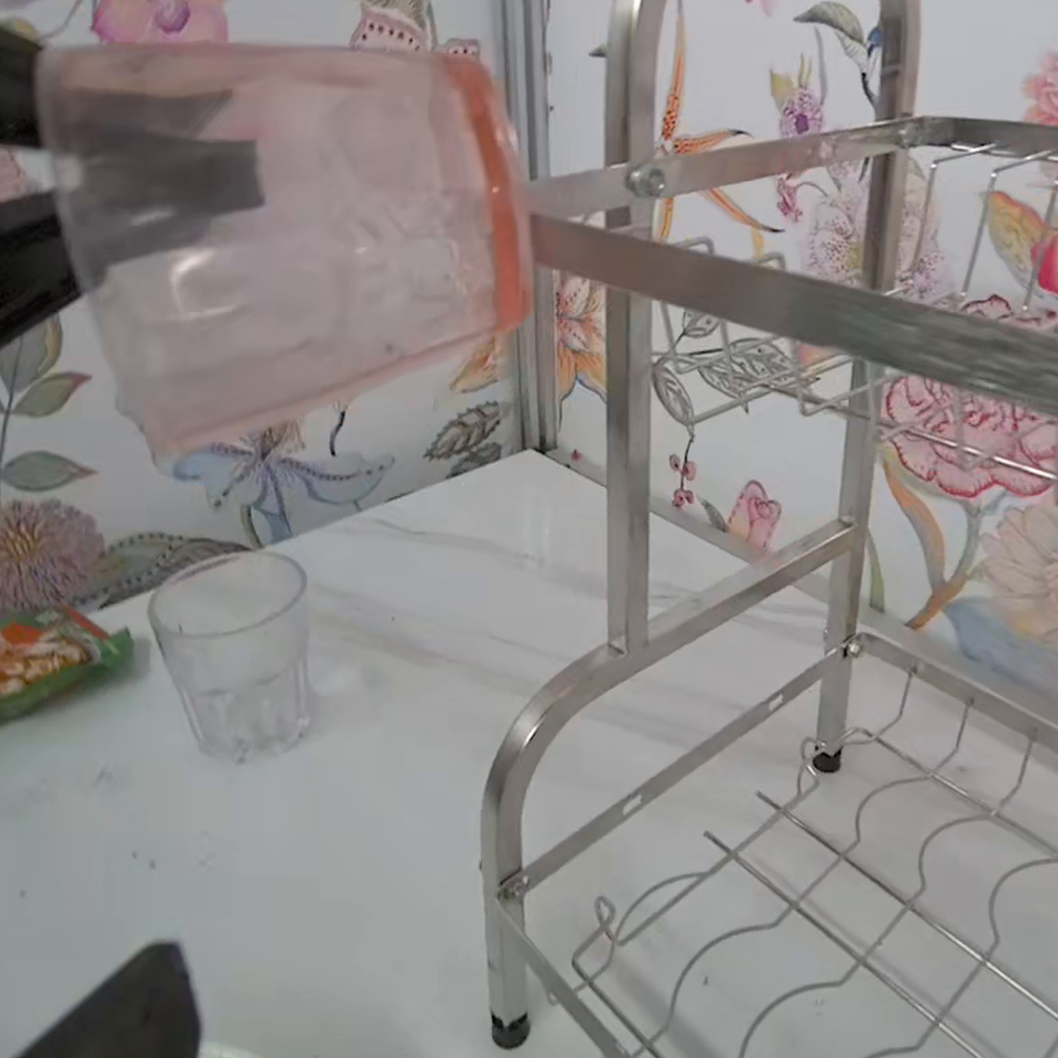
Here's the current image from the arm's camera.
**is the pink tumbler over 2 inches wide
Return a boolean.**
true

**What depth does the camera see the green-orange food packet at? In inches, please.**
21.7 inches

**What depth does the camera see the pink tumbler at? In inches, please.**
6.5 inches

